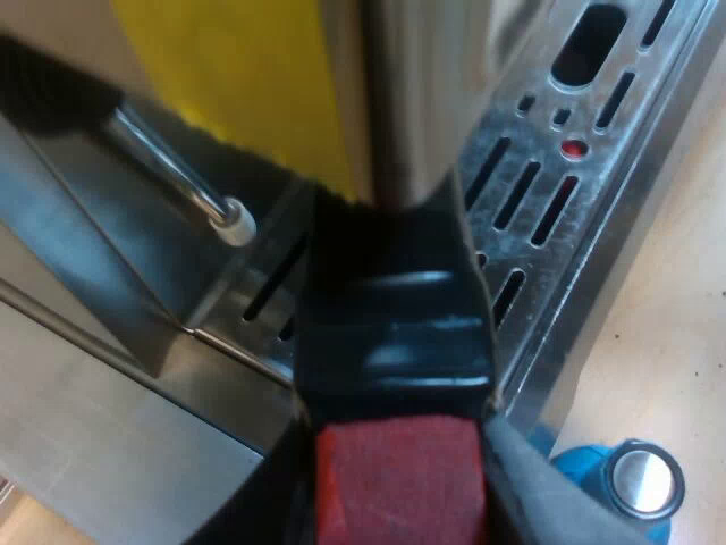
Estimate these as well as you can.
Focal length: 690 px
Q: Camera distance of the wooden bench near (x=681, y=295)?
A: The camera is 0.305 metres from the wooden bench near (x=681, y=295).
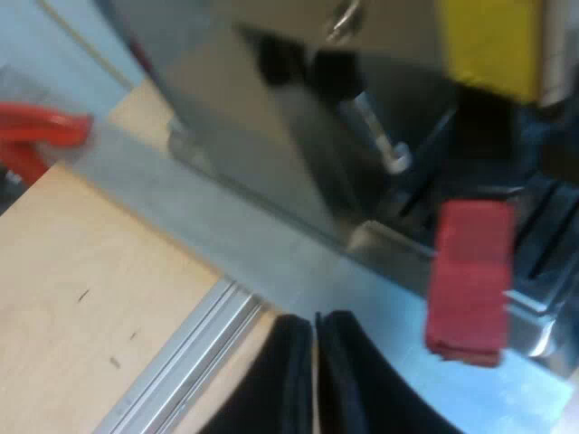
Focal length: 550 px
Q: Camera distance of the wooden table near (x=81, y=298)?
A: The camera is 0.436 metres from the wooden table near (x=81, y=298).
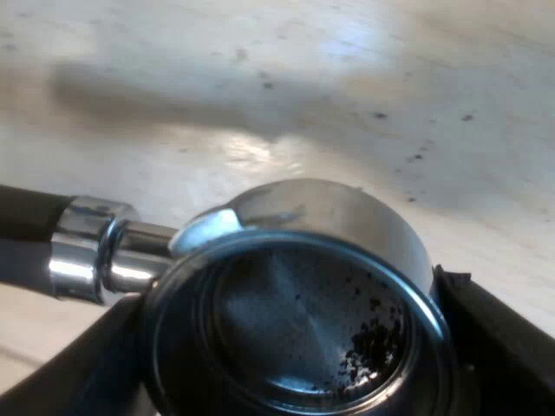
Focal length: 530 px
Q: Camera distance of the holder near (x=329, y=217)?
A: The camera is 0.101 metres from the holder near (x=329, y=217).
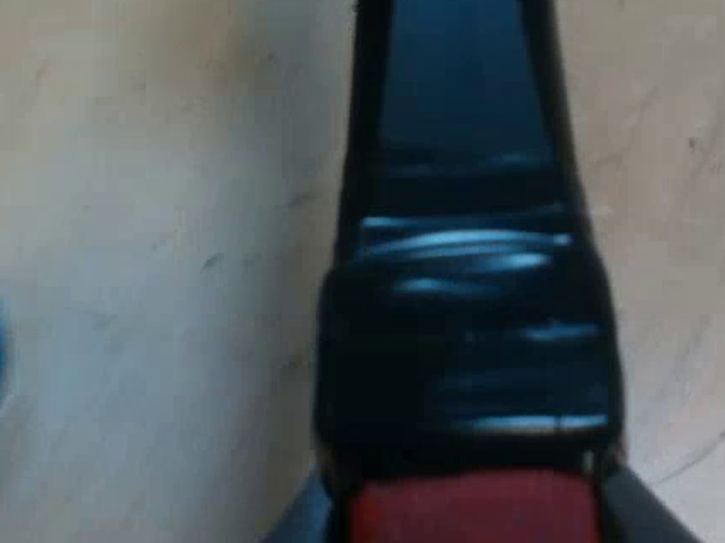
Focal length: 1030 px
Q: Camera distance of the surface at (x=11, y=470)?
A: The camera is 0.221 metres from the surface at (x=11, y=470).
